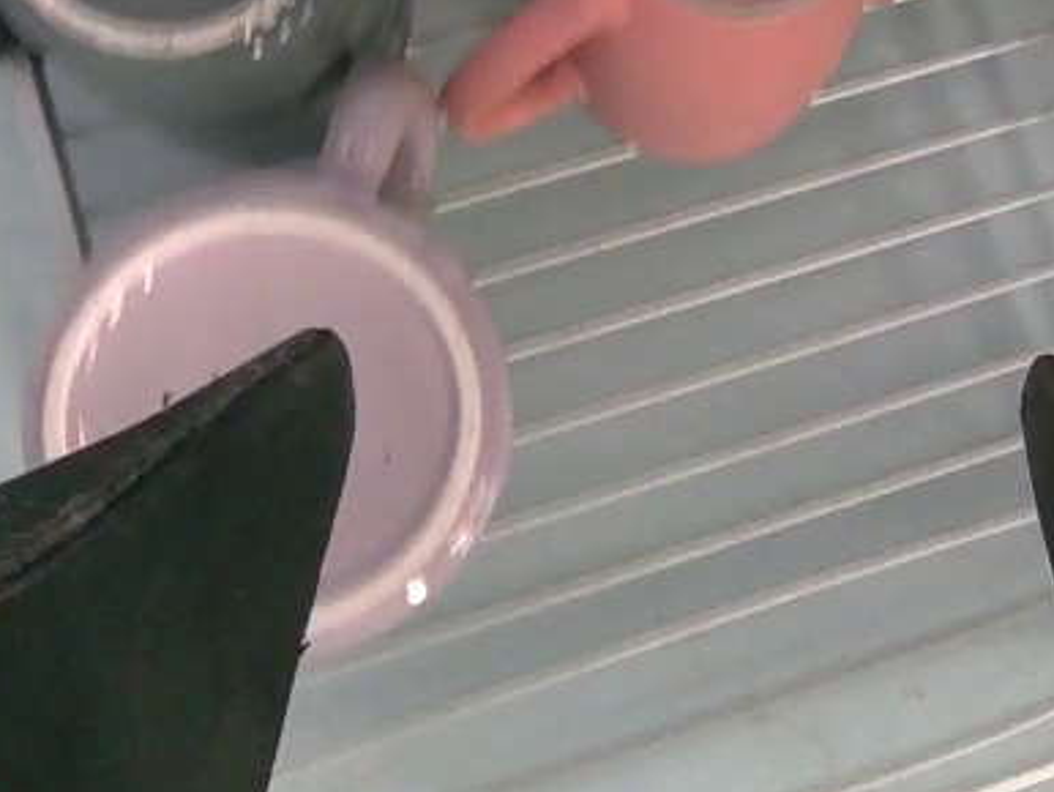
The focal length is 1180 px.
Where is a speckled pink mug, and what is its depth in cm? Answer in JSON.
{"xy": [274, 255], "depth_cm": 25.3}
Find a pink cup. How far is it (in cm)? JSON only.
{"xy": [684, 31], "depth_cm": 25.6}
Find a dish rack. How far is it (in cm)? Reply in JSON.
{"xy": [724, 686], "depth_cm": 38.5}
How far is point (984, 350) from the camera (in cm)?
40.3
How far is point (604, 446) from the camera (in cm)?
38.6
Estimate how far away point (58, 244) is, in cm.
36.9
